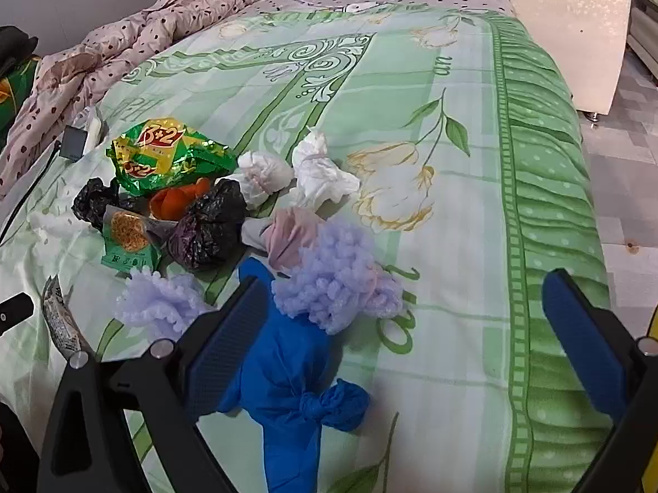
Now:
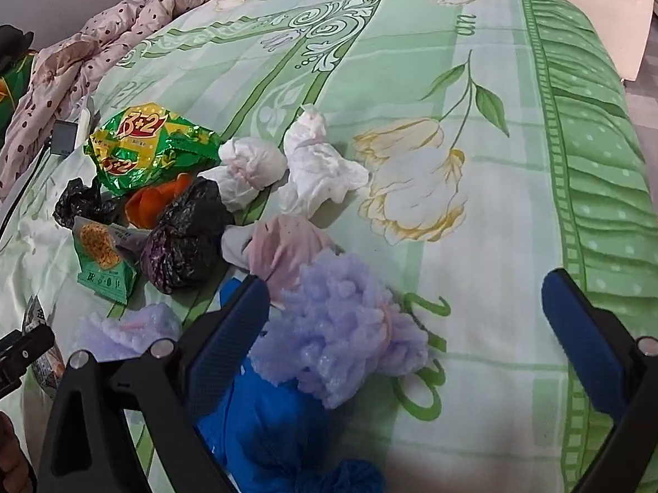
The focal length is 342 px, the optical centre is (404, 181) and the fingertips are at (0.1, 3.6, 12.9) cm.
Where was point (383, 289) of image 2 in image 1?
[371, 258]
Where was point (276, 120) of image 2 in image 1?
[281, 140]
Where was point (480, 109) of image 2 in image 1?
[448, 135]
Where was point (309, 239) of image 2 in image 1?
[316, 224]
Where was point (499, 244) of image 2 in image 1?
[458, 233]
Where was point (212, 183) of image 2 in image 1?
[235, 183]
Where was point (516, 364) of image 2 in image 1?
[469, 315]
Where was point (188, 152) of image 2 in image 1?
[207, 161]
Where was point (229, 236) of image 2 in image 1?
[248, 224]
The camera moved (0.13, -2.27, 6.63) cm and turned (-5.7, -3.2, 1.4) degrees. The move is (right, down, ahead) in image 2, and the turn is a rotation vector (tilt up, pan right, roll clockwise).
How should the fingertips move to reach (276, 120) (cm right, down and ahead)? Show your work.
Match in image 1: (281, 140)
Lens distortion: small
Without the rotation = (281, 140) rotated by (5.7, 3.2, -1.4) degrees = (299, 109)
Shift in x = 299 - 276 = 23 px
Pixels from centre = 299 - 404 = -105 px
Depth = (focal length * move right - pixels from centre * move ahead) / shift = (342 * 0.13 - (-105) * 6.63) / 23 = (44.46 - (-696.15)) / 23 = 740.61 / 23 = 32.2 cm
Right of the camera ≈ -12.8 cm
Down from the camera ≈ -6.1 cm
From the fingertips = (right, down, depth) - fingertips = (-12.8, -6.1, 32.2) - (0.1, 3.6, 12.9) = (-12.9, -9.7, 19.3) cm
Between the fingers? no
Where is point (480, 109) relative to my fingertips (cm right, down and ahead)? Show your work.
Match in image 1: (448, 135)
Lens distortion: too large to triangulate
Depth ≈ 25.9 cm
Right of the camera ≈ 6.0 cm
Down from the camera ≈ -5.7 cm
From the fingertips = (right, down, depth) - fingertips = (6.0, -5.7, 25.9) - (0.1, 3.6, 12.9) = (5.9, -9.3, 13.0) cm
Between the fingers? no
